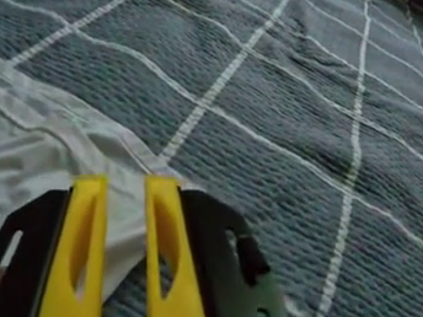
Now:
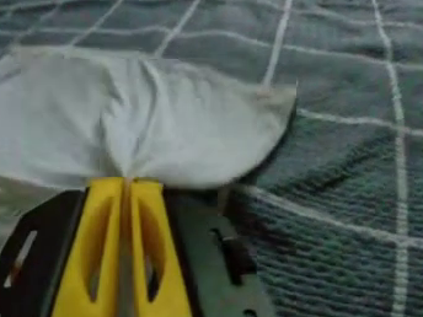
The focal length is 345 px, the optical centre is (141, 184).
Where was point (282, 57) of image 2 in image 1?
[202, 125]
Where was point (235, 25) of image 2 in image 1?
[160, 48]
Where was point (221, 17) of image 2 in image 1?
[149, 29]
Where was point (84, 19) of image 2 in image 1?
out of view
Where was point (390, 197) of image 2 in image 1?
out of view
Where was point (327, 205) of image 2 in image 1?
out of view
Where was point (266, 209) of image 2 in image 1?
out of view
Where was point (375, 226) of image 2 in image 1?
out of view
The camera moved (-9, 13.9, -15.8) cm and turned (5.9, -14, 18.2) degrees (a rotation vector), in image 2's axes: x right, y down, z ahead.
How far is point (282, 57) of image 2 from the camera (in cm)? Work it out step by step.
Same point in image 1: (202, 125)
Lens distortion: too large to triangulate
Estimated depth ≈ 47.1 cm
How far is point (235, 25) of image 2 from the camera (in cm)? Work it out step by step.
Same point in image 1: (160, 48)
Lens distortion: too large to triangulate
Estimated depth ≈ 54.8 cm
